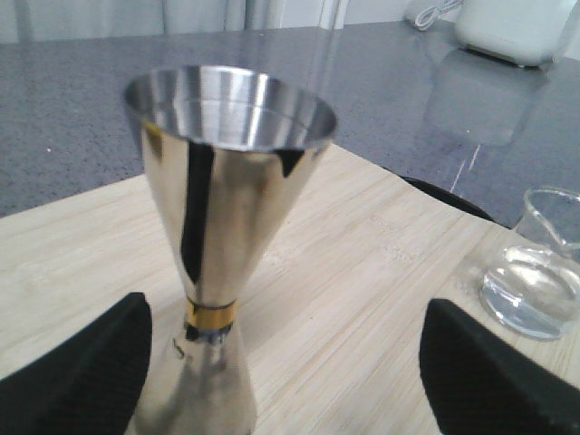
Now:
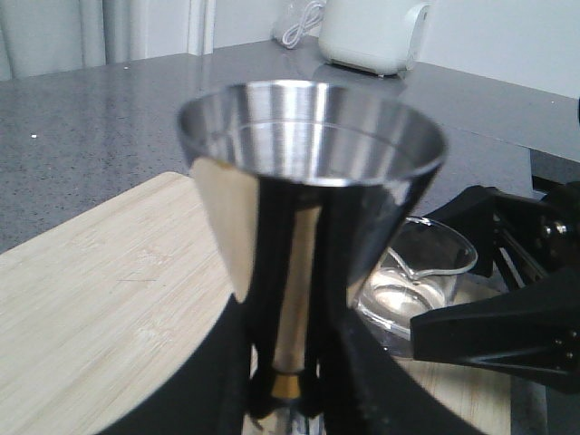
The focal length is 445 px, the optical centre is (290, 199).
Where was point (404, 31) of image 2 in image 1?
[556, 19]
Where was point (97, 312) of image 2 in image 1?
hidden
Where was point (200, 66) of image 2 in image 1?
[329, 39]
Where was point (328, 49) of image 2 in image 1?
[464, 33]
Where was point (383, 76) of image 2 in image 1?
[523, 67]
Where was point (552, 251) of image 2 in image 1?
out of view
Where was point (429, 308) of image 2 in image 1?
[569, 291]
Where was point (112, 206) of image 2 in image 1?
hidden
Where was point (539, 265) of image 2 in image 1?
out of view
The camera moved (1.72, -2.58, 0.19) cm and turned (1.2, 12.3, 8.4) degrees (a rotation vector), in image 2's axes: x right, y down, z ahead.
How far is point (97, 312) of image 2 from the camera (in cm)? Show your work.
In image 1: hidden, so can't triangulate
Estimated depth ≈ 23.1 cm
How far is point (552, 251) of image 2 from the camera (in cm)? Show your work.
In image 1: out of view, so can't triangulate
Estimated depth ≈ 22.8 cm
